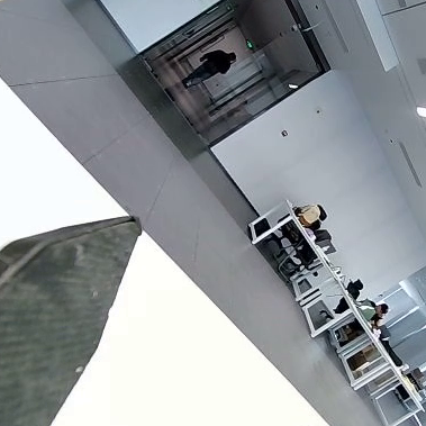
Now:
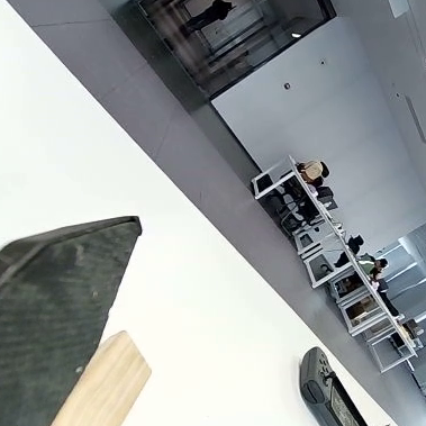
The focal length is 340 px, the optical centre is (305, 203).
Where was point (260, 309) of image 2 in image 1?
[253, 383]
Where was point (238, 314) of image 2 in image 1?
[229, 393]
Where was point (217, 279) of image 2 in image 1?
[207, 354]
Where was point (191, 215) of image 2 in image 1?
[183, 282]
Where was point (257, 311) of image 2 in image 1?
[251, 386]
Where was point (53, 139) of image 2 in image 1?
[41, 220]
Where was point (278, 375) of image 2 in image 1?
out of view
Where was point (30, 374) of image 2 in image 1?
on the gripper
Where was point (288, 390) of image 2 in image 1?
out of view
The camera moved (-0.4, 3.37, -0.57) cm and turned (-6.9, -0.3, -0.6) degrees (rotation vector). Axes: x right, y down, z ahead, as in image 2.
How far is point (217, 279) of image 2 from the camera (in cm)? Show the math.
Match in image 1: (207, 354)
Lens distortion: small
Corrected for the turn = (207, 354) rotated by (6.9, 0.3, 0.6) degrees = (212, 306)
Shift in y = 306 - 279 = 27 px
Pixels from centre = 306 - 203 = 103 px
Depth = (focal length · move down - pixels from centre · move ahead) / shift = (340 · 3.37 - 103 · (-0.57)) / 27 = (1145.8 - (-58.71)) / 27 = 1204.51 / 27 = 44.6 cm
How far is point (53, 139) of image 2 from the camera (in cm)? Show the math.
Match in image 1: (41, 220)
Lens distortion: small
Corrected for the turn = (41, 220) rotated by (6.9, 0.3, 0.6) degrees = (43, 176)
Shift in y = 176 - 139 = 37 px
Pixels from centre = 176 - 203 = -27 px
Depth = (focal length · move down - pixels from centre · move ahead) / shift = (340 · 3.37 - (-27) · (-0.57)) / 37 = (1145.8 - 15.39) / 37 = 1130.41 / 37 = 30.6 cm
